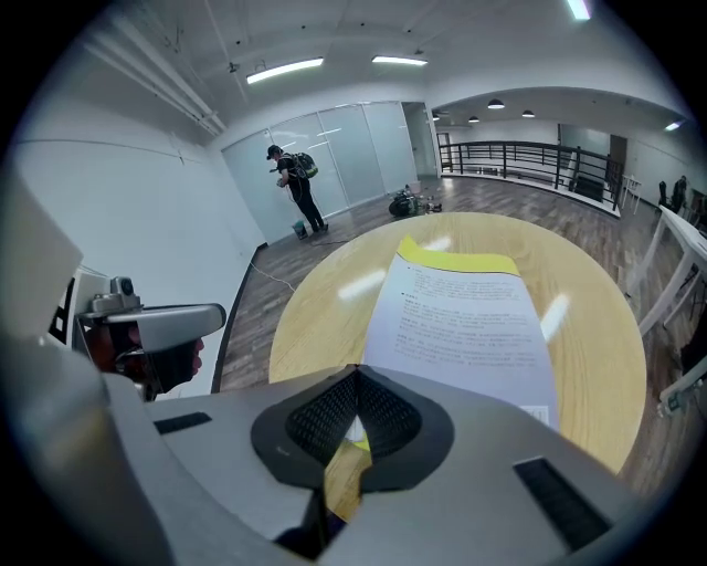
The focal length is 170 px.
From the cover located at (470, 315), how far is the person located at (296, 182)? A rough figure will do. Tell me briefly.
Around 2.9 m, point to point.
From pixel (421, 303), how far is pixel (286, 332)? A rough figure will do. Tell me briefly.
Around 0.2 m, point to point.
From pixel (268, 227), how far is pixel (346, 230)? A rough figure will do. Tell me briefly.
Around 2.0 m, point to point.
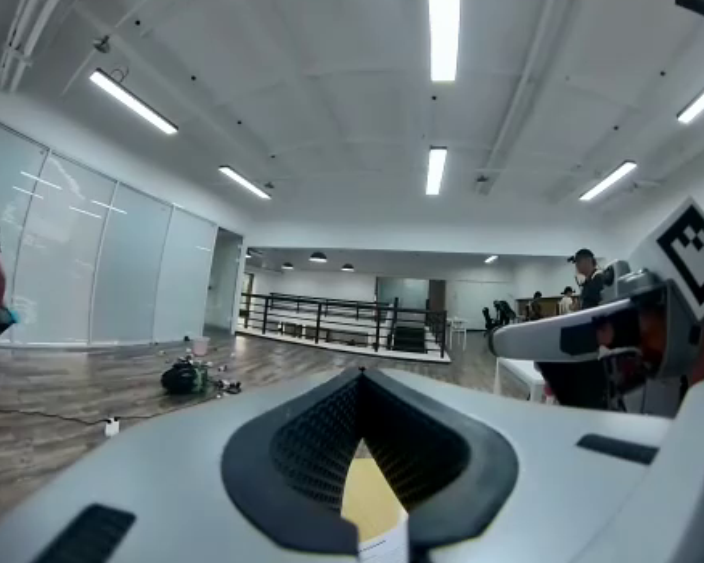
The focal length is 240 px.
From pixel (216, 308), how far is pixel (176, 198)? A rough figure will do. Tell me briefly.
Around 2.7 m, point to point.
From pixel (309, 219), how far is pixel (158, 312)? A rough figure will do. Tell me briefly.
Around 3.5 m, point to point.
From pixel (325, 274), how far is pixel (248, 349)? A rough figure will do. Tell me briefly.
Around 2.5 m, point to point.
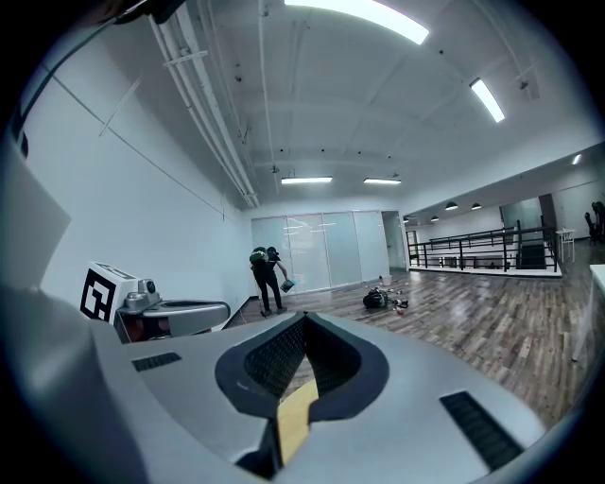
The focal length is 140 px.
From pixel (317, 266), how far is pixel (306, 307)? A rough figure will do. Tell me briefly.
Around 1.5 m, point to point.
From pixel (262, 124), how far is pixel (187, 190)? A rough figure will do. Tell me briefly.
Around 1.9 m, point to point.
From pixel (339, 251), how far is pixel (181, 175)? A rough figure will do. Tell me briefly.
Around 4.2 m, point to point.
